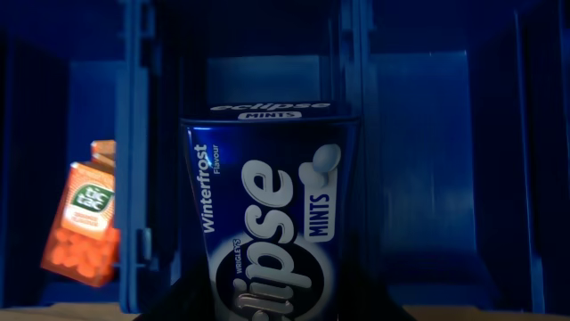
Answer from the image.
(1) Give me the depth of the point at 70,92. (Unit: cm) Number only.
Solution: 20.4
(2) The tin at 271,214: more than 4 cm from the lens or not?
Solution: Yep
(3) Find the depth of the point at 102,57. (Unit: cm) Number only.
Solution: 19.9
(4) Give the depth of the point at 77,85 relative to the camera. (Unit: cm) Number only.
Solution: 20.5
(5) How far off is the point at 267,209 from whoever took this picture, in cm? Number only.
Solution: 6.6
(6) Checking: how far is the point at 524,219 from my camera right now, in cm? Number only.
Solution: 15.3
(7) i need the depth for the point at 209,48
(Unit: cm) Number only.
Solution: 19.2
